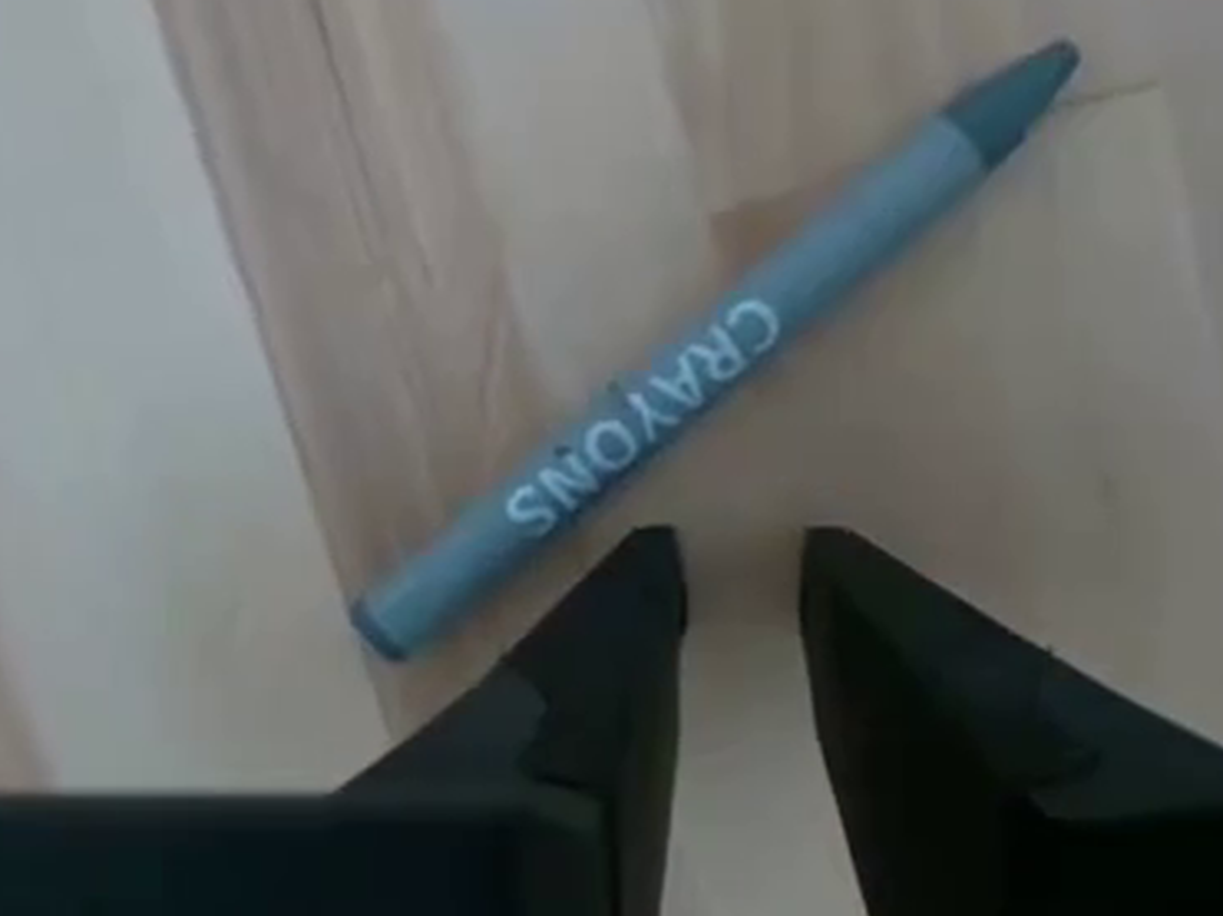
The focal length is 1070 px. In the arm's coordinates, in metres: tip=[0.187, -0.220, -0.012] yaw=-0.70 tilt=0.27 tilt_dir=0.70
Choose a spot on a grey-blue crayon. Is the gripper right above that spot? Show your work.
Grey-blue crayon: at (718, 358)
Spot straight below the gripper: (745, 581)
Gap right in the image: about -0.004 m
Gap up in the image: about 0.024 m
Image right, in the arm's axes = (cos(yaw), sin(yaw)) = (cos(-0.70), sin(-0.70)) = (0.765, -0.644)
Image up, in the arm's axes = (-sin(yaw), cos(yaw)) = (0.644, 0.765)
Move = gap right * image right + gap up * image up = -0.004 * (0.765, -0.644) + 0.024 * (0.644, 0.765) = (0.012, 0.021) m
Goal = tip + move = (0.187, -0.220) + (0.012, 0.021) = (0.199, -0.199) m
Length of the move = sqrt(0.012^2 + 0.021^2) = 0.024 m
Lined up (within 0.02 m)? 0.024 >= 0.02, so no
